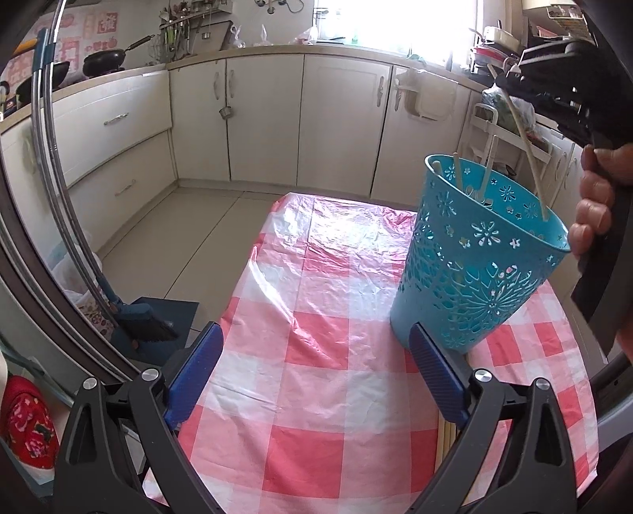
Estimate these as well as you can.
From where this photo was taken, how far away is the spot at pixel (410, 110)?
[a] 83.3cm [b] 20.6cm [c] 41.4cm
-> a
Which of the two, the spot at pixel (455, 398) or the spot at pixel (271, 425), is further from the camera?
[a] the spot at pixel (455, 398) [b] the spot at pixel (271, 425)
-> b
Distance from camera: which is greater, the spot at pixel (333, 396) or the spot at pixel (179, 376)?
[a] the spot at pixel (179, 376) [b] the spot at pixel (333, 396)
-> b
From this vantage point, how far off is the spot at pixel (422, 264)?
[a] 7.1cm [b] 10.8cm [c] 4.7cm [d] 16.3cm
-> d
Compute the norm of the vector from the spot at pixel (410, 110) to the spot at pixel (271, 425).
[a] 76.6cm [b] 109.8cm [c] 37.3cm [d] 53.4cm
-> b
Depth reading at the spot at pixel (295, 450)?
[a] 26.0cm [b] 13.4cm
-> b
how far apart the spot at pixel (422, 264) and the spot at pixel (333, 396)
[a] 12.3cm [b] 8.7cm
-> a
